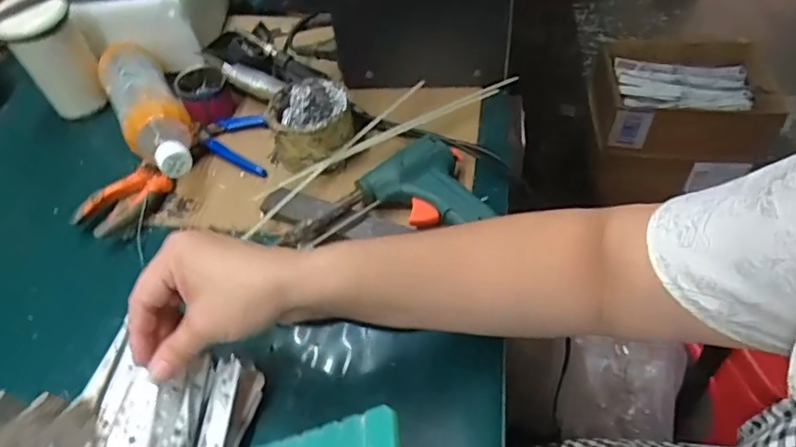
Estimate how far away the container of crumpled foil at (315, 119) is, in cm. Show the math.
Edges: (308, 78), (308, 166)
Real span ~ 8.9 cm
Span in the image = 166 - 78 = 88 px
Focal length ~ 560 px
Depth = focal length * real span / span in the image = 560 * 8.9 / 88 = 56.6 cm
